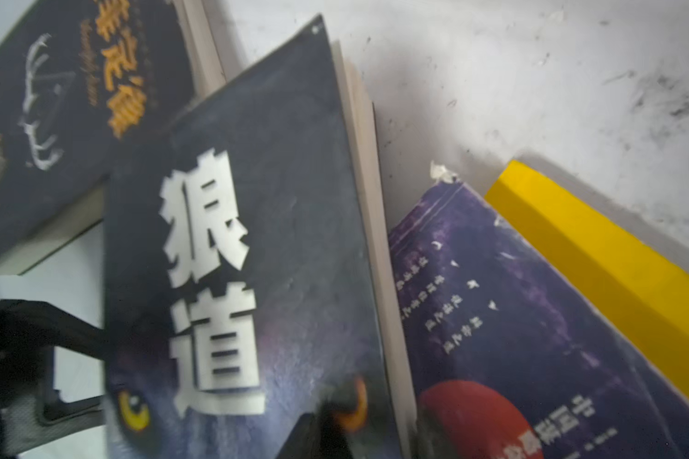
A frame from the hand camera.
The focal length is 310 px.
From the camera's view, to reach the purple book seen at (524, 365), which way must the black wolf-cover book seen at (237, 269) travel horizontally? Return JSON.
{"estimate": "right"}
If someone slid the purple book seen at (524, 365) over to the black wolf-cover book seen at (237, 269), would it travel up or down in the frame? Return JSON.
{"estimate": "up"}
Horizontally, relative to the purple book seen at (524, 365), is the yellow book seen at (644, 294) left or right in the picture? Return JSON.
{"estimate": "right"}
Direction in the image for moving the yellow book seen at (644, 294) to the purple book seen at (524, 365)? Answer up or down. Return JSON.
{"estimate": "down"}
